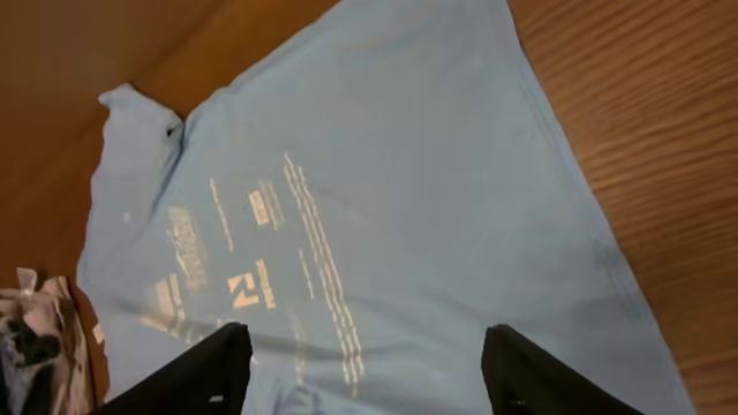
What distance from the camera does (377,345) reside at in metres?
0.370

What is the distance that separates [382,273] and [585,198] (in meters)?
0.189

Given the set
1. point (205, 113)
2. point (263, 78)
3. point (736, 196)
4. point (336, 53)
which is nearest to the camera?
point (736, 196)

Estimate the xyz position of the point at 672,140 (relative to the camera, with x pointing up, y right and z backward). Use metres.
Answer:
(0.048, 0.224, -0.270)

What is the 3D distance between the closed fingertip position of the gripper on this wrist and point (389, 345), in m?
0.289

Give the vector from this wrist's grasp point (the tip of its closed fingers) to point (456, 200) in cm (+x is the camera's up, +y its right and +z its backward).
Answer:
(4.0, 8.2, -24.6)

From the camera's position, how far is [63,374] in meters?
0.578

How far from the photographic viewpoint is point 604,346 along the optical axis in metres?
0.284

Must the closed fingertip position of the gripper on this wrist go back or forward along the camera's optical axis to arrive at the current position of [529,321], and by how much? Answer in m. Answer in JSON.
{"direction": "forward", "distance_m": 0.214}

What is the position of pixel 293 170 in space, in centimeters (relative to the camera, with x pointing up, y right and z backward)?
(4.1, -8.2, -42.5)

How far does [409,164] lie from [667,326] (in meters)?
0.237

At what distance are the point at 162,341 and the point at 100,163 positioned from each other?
31.0cm

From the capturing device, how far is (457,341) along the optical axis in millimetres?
335

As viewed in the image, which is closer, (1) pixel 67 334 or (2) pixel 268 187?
(2) pixel 268 187

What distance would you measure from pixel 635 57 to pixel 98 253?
2.413 feet

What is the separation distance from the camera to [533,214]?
311 millimetres

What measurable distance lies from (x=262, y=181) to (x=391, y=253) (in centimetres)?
18.4

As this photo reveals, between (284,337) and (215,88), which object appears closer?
(284,337)

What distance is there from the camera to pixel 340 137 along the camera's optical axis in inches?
15.69

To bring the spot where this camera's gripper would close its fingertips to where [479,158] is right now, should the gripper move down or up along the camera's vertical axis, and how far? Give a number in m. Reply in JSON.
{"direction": "up", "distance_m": 0.077}

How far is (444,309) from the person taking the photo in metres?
0.342

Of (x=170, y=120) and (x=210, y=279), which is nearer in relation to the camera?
(x=210, y=279)

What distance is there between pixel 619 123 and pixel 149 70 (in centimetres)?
60.3

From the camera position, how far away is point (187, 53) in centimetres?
51.8

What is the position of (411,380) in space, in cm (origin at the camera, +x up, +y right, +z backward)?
(-16.6, 4.3, -35.3)

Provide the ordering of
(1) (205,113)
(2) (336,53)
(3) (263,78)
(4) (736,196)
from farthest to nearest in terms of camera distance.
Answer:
(1) (205,113)
(3) (263,78)
(2) (336,53)
(4) (736,196)

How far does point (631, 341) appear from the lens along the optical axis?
10.90 inches
